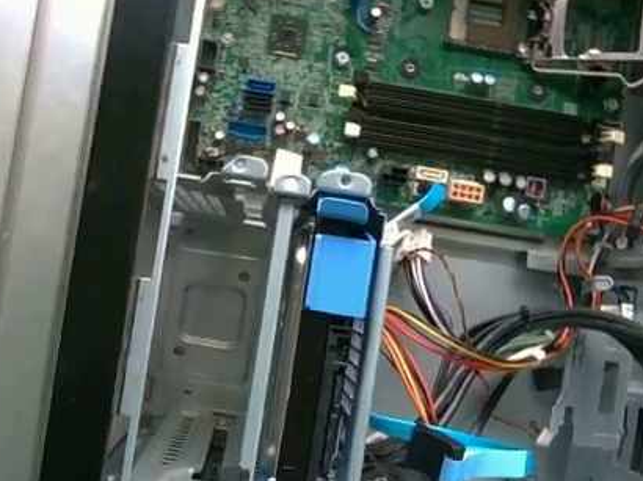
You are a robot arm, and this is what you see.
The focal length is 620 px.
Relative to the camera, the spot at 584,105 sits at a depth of 371 mm.
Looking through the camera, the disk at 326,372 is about 212 mm away.
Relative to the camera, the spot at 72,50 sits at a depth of 362 mm.
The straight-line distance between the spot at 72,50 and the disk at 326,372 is 264 mm.
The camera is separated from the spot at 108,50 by 191 mm.
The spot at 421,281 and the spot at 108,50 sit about 210 mm from each other.
